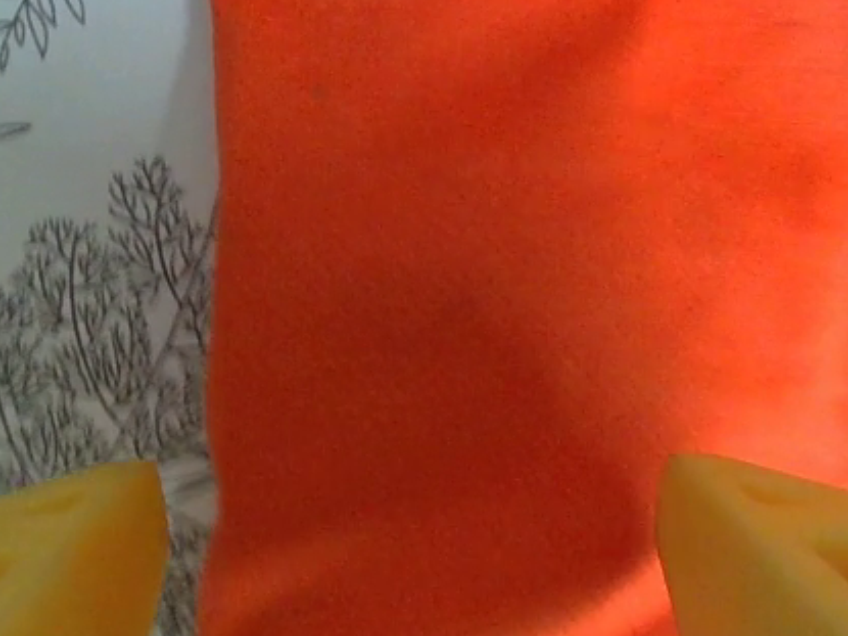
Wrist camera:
Looking at this frame, should the TCP go left to align with the orange cloth at x=632, y=97? Answer yes or no.
no

What distance along the pointing axis separates the jaws from the orange cloth at x=632, y=97?
roughly 0.039 metres

Looking at the wrist feed, should the fingers be moved up or down to point at the orange cloth at x=632, y=97?
up

